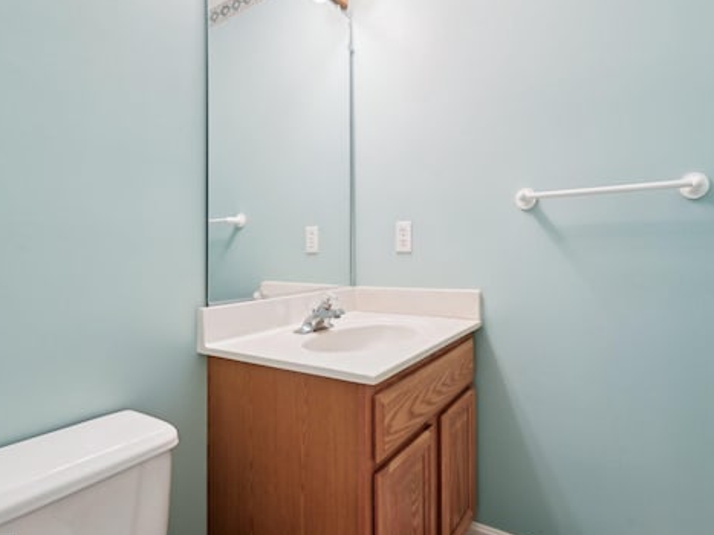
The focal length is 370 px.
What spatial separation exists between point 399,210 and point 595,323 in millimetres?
788

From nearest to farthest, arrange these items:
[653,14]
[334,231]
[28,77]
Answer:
[28,77]
[653,14]
[334,231]

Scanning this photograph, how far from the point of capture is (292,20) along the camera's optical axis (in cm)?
137

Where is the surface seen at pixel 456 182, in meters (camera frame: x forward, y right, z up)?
(1.33, 0.37, 0.32)

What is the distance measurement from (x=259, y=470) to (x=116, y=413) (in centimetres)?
35

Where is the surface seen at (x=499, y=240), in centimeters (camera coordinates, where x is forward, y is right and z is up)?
(125, 50, 10)

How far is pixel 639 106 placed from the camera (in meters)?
0.99

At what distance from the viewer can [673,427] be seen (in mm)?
1004

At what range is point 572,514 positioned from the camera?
117 centimetres

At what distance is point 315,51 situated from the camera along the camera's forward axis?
1.46 m

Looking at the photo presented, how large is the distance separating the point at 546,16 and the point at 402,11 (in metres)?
0.55

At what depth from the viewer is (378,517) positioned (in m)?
0.85

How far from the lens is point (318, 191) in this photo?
59.6 inches

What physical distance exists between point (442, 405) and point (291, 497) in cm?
46

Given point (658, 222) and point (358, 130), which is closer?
point (658, 222)

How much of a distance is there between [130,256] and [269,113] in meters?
0.66

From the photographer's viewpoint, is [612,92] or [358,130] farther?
[358,130]

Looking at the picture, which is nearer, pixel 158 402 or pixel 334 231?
pixel 158 402

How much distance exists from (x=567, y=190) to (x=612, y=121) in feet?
0.78

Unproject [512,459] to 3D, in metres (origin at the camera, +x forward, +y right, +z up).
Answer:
(1.27, 0.54, -0.65)

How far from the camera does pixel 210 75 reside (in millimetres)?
1076

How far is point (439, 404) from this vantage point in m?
1.09

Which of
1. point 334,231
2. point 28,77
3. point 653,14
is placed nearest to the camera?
point 28,77
